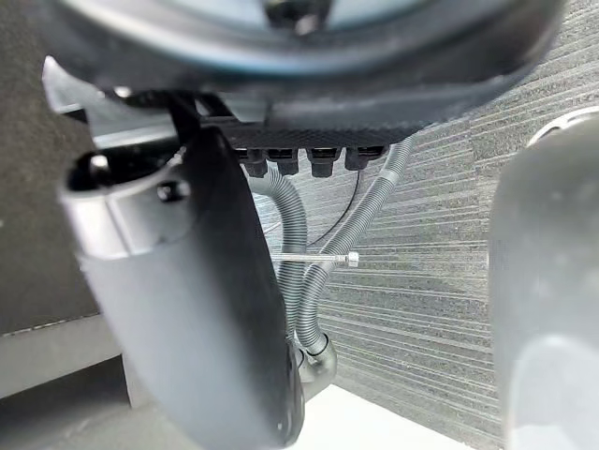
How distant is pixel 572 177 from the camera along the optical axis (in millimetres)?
108

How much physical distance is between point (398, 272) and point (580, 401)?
0.69 meters

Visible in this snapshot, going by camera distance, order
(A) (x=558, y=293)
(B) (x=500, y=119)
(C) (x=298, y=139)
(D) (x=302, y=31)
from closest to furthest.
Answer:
(D) (x=302, y=31)
(C) (x=298, y=139)
(A) (x=558, y=293)
(B) (x=500, y=119)

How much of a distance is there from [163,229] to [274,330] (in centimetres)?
4.2

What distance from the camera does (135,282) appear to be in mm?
53

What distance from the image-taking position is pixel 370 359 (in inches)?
34.22

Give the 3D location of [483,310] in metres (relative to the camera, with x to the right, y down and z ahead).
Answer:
(0.404, 0.175, 0.623)

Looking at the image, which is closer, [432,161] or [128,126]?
[128,126]

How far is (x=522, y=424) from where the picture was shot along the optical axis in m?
0.12

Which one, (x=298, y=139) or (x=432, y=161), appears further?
(x=432, y=161)

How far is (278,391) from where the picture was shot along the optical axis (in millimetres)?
79

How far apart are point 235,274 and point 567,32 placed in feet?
2.30

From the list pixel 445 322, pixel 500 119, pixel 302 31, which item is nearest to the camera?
pixel 302 31

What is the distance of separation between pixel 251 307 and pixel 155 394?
28 mm

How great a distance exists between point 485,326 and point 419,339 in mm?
172

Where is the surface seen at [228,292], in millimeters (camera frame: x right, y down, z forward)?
(-16, 13, 61)

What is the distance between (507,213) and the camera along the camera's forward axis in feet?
0.30

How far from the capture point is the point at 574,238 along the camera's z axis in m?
0.10

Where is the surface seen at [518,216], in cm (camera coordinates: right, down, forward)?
(6.7, -0.5, 8.7)

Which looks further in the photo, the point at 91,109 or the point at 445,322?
the point at 445,322

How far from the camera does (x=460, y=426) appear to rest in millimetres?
690

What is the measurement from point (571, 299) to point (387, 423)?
86.1cm

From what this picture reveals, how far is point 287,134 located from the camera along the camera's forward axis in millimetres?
78
